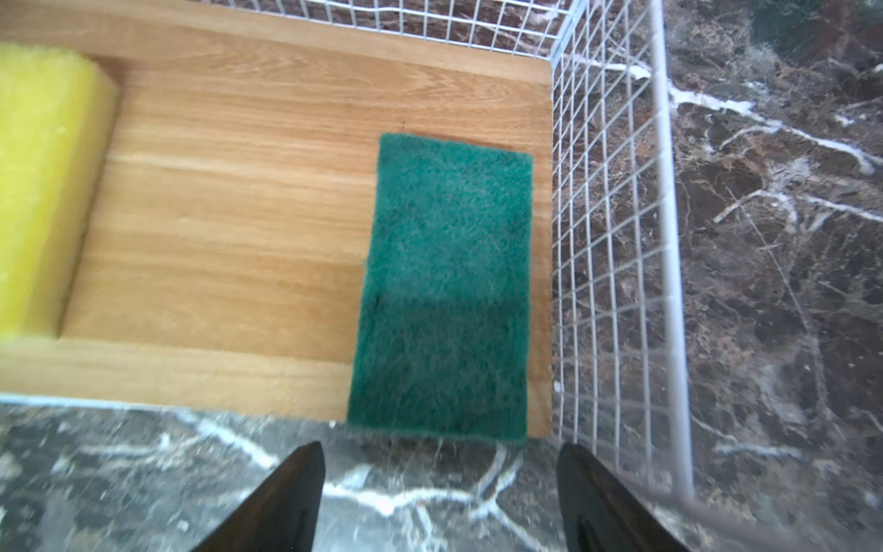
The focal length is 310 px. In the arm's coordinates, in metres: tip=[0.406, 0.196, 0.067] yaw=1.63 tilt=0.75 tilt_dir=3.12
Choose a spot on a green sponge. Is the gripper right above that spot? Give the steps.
Green sponge: pixel (439, 370)
Going straight down, the gripper lands at: (434, 445)
Offset right in the image ≈ 0.003 m
Offset up in the image ≈ 0.026 m
Image right, in the arm's axes = (cos(yaw), sin(yaw)) = (cos(1.63), sin(1.63)) = (-0.059, 0.998)
Image up, in the arm's axes = (-sin(yaw), cos(yaw)) = (-0.998, -0.059)
Move = offset right · image right + offset up · image up = 0.003 · (-0.059, 0.998) + 0.026 · (-0.998, -0.059) = (-0.026, 0.001) m
Goal = tip + move = (0.406, 0.196) + (-0.026, 0.001) = (0.380, 0.197) m
Length of the move = √((-0.026)² + 0.001²) = 0.026 m
Lined up (within 0.02 m)? 0.026 ≥ 0.02, so no
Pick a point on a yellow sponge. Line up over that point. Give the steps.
Yellow sponge: pixel (78, 89)
Going straight down, the gripper lands at: (434, 445)
Offset right in the image ≈ -0.154 m
Offset up in the image ≈ 0.133 m
Image right, in the arm's axes = (cos(yaw), sin(yaw)) = (cos(1.63), sin(1.63)) = (-0.059, 0.998)
Image up, in the arm's axes = (-sin(yaw), cos(yaw)) = (-0.998, -0.059)
Move = offset right · image right + offset up · image up = -0.154 · (-0.059, 0.998) + 0.133 · (-0.998, -0.059) = (-0.124, -0.162) m
Goal = tip + move = (0.406, 0.196) + (-0.124, -0.162) = (0.282, 0.034) m
Length of the move = √((-0.124)² + (-0.162)²) = 0.204 m
Already lined up (within 0.02 m)? 0.204 ≥ 0.02, so no
